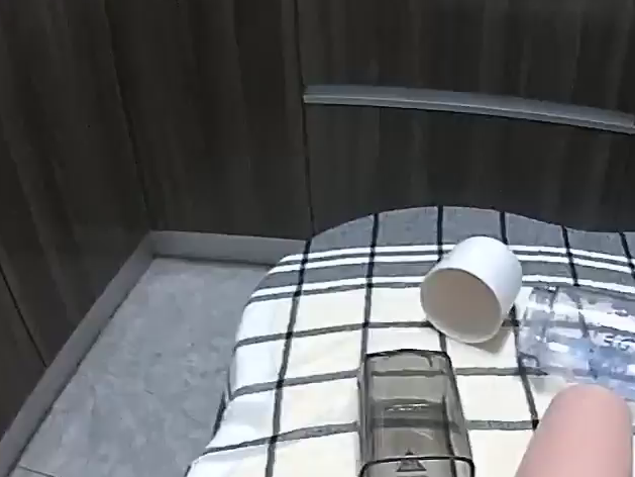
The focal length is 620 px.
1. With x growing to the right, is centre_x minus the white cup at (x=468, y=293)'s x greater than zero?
No.
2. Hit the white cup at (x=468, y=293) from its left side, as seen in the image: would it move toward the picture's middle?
No.
